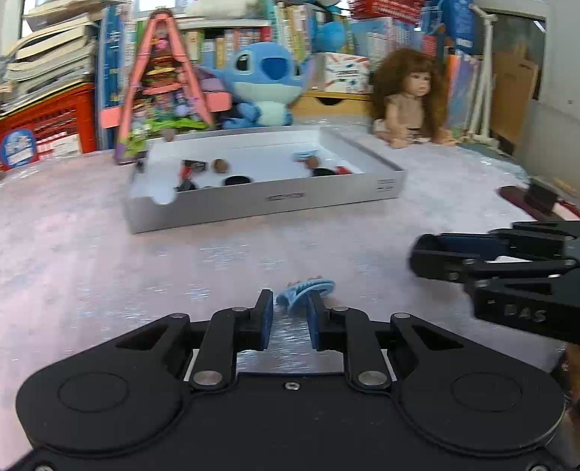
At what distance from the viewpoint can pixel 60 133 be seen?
1.221ft

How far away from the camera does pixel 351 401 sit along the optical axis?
5.3 cm

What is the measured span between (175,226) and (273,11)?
52.8cm

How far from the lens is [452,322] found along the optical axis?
167 millimetres

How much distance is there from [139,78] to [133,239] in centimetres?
28.5

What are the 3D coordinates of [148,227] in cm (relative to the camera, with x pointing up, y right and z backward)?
(0.7, -12.5, -22.7)

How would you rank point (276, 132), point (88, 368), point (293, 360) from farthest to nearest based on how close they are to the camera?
point (276, 132) → point (293, 360) → point (88, 368)

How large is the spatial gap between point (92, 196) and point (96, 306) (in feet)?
0.625

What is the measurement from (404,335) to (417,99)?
627 mm

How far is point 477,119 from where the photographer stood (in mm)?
681

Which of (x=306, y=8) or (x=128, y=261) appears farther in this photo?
(x=306, y=8)

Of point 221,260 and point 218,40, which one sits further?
point 218,40

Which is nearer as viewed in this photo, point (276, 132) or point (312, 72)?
point (276, 132)

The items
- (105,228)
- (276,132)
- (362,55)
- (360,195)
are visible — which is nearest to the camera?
(105,228)

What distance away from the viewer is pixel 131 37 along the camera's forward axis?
1.181 feet

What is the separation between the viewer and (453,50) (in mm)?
578

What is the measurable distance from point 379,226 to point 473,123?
0.731m

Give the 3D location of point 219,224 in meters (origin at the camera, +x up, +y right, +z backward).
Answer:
(0.010, -0.063, -0.247)

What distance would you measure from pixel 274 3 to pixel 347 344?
2.165 feet

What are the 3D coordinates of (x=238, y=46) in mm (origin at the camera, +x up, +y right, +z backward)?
(390, -109, -479)

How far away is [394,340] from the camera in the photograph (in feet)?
0.284

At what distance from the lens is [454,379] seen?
0.053m

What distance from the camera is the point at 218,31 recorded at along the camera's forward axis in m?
0.450
